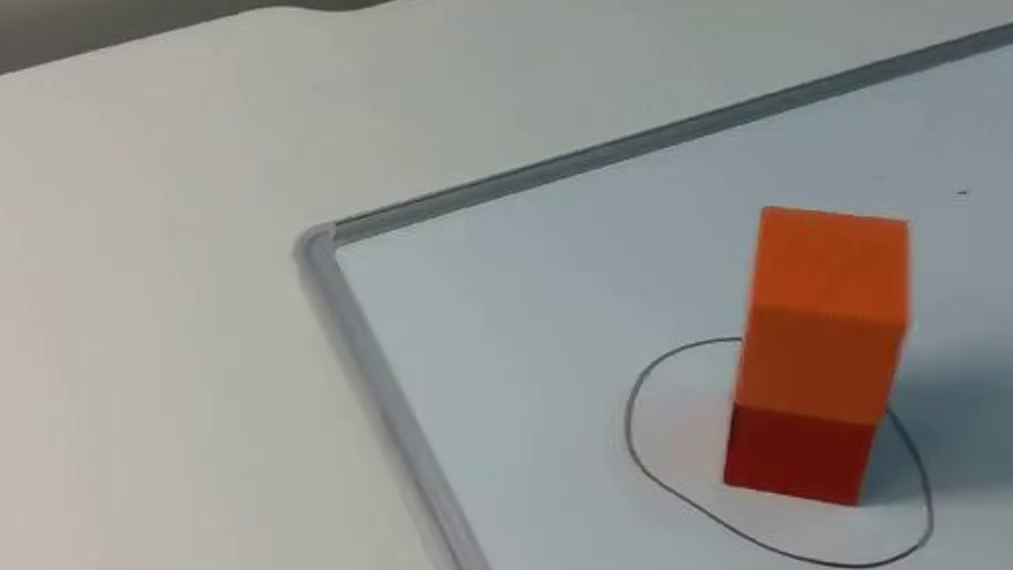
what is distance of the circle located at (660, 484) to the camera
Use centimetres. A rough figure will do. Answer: 48cm.
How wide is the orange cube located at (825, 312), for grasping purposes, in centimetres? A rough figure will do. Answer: 5cm.
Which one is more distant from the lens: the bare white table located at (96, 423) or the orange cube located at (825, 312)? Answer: The bare white table.
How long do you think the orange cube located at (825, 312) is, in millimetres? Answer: 108mm.
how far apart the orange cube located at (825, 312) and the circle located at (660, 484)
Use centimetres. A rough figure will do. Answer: 11cm.
